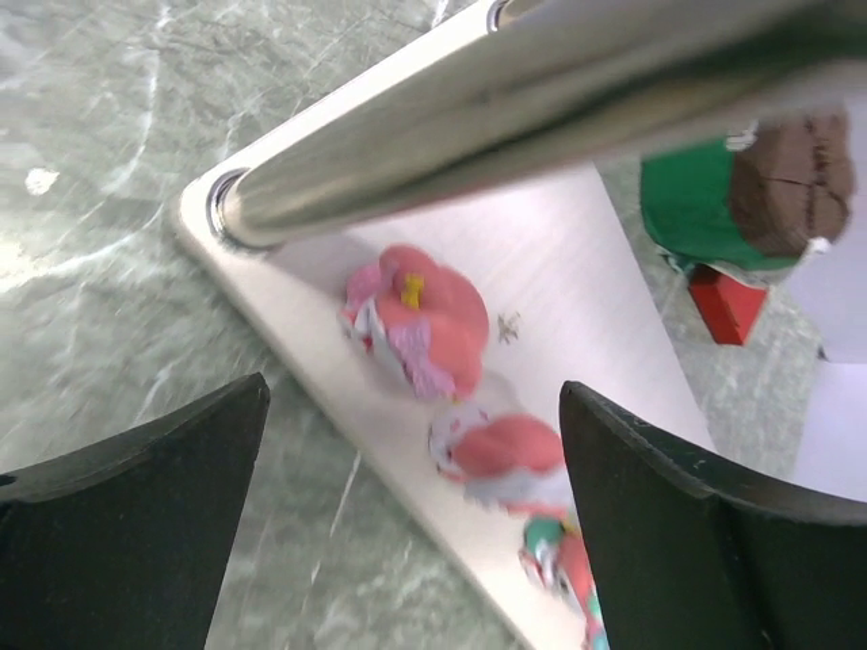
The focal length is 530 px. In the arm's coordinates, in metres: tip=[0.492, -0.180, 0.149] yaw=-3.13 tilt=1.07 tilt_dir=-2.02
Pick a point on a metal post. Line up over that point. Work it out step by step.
Metal post: pixel (542, 95)
Spot straight below the gripper: (310, 377)
Gap right in the image ~ -0.037 m (measured parallel to the ground, though from here the point appears right of the landing spot)
Gap up in the image ~ 0.045 m
Image right, in the arm's axes = (cos(yaw), sin(yaw)) = (cos(-3.13), sin(-3.13)) = (-1.000, -0.012)
Image up, in the arm's axes = (-sin(yaw), cos(yaw)) = (0.012, -1.000)
Move = gap right * image right + gap up * image up = -0.037 * (-1.000, -0.012) + 0.045 * (0.012, -1.000) = (0.038, -0.045) m
New position = tip + move = (0.492, -0.180) + (0.038, -0.045) = (0.530, -0.225) m
Distance to move = sqrt(0.038**2 + (-0.045)**2) = 0.059 m
Already lined up (within 0.02 m)? 0.059 >= 0.02, so no
